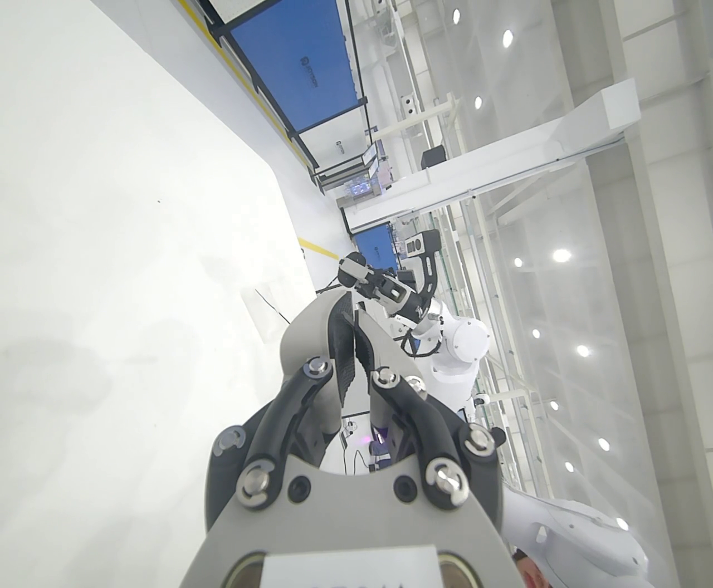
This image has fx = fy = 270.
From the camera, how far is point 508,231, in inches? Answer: 147.6 in.
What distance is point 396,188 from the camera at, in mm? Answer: 3245 mm.
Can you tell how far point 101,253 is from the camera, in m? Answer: 0.217 m.
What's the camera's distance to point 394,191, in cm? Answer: 325.7 cm.
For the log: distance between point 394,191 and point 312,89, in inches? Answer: 56.2 in.
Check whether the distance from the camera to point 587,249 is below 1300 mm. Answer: No.
